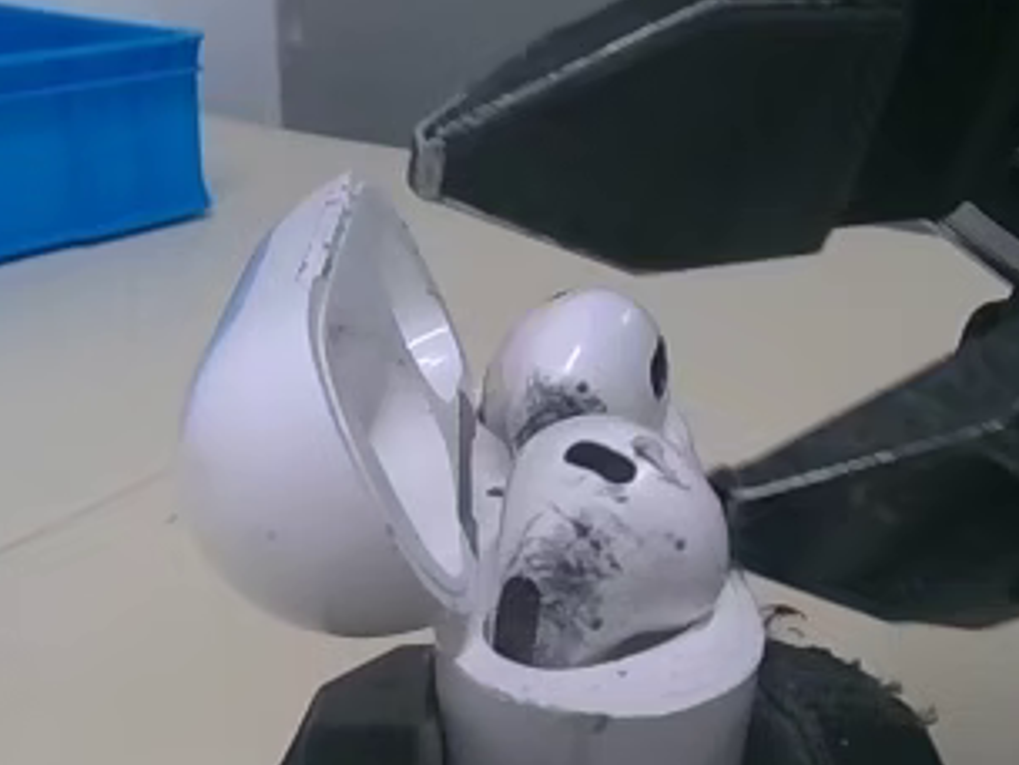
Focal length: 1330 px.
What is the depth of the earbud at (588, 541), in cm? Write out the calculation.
Actual span ≈ 1.3 cm
Edges: (501, 541), (725, 541)
Span in the image = 725 − 501 = 224 px
Depth = focal length × actual span ÷ span in the image = 1330 × 1.3 ÷ 224 = 7.7 cm
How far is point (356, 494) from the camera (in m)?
0.08
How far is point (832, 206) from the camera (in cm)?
13.5
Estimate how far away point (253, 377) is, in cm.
8.1
